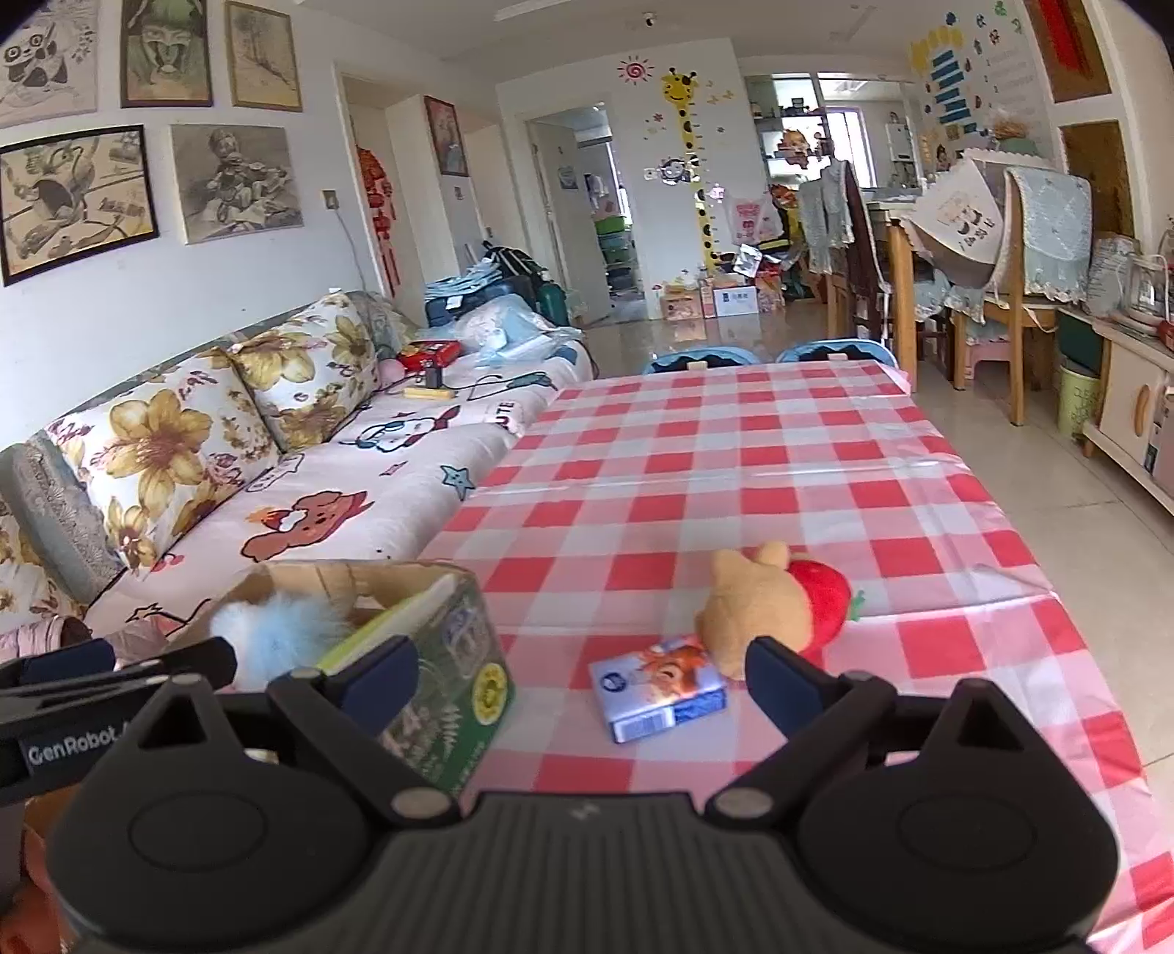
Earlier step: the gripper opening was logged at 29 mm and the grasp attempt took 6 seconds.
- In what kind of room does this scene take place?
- A home living room
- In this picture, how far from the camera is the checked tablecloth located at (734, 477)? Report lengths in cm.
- approx. 56.1cm
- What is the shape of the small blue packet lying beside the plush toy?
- Rectangular box
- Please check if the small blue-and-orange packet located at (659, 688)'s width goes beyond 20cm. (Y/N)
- N
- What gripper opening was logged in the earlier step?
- The gripper opening was logged at 29 mm.
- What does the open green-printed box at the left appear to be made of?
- Cardboard
